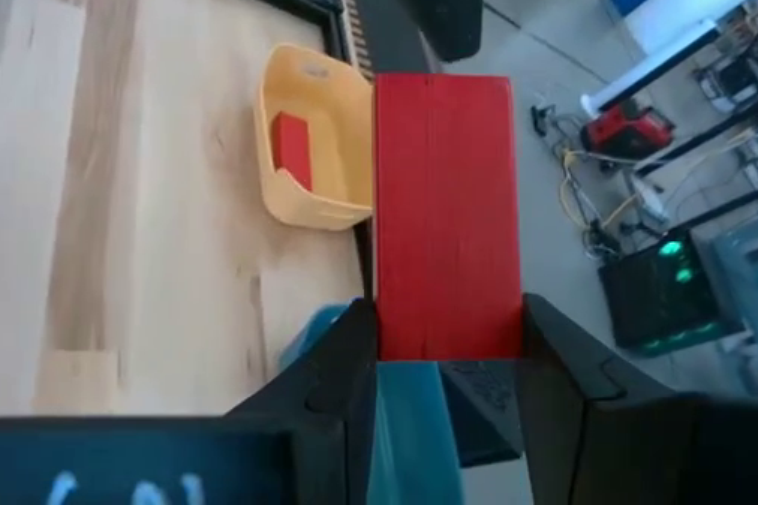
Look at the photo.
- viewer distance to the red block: 10 centimeters
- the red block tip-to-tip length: 6 centimeters
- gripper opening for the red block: 3 centimeters
